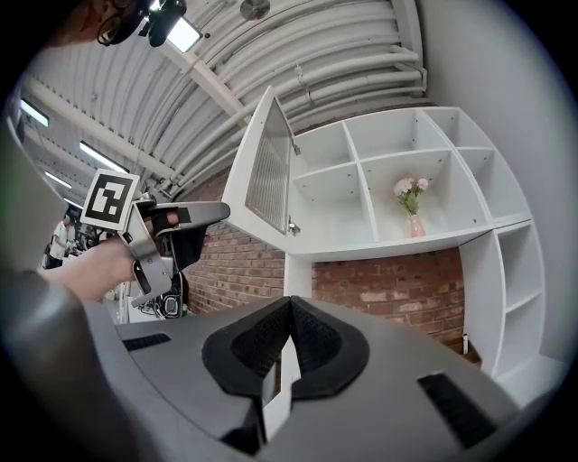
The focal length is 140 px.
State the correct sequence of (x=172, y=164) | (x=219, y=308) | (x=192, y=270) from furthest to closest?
(x=172, y=164)
(x=192, y=270)
(x=219, y=308)

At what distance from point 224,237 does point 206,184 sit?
4.032ft

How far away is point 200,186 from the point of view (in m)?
1.978

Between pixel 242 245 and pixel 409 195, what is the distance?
1061mm

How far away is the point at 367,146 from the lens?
0.662 m

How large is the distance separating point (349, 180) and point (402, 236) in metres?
0.343

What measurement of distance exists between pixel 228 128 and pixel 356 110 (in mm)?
1291

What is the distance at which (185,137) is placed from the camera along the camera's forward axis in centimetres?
151.1

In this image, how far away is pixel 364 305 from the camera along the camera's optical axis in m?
0.543

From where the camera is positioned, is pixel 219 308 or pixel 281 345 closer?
pixel 281 345

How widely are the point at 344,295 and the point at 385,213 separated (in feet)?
1.447

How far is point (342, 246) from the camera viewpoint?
0.387 m

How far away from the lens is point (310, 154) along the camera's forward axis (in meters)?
0.769

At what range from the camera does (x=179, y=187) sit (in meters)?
1.962

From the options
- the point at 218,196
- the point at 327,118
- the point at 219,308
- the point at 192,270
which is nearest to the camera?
the point at 219,308

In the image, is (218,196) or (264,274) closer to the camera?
(264,274)

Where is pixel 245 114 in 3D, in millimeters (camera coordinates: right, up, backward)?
(-424, 1092, -1024)

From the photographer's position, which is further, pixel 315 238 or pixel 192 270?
pixel 192 270

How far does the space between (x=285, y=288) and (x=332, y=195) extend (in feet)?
1.594

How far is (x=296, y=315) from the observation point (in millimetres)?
94

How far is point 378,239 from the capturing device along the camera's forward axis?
1.132 feet

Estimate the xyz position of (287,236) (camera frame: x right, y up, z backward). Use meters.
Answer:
(-0.009, -0.024, -0.461)

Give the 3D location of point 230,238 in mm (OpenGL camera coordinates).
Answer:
(-513, -76, -1121)
